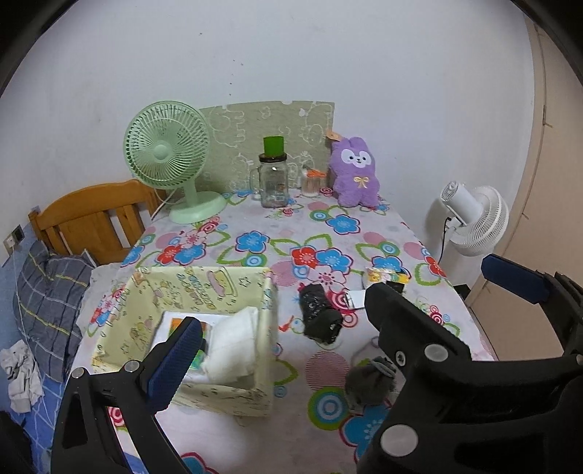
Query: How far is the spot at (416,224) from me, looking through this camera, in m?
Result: Depth: 0.845 metres.
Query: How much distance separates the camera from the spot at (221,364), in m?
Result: Roughly 0.215 metres from the viewpoint.
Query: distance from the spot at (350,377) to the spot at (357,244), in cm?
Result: About 30.3 centimetres, straight-line.
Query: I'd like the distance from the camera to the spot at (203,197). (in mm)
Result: 618 millimetres from the camera.
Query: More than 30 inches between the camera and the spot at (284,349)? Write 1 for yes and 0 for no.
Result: 0
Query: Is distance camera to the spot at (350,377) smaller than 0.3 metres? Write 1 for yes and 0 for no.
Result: 1
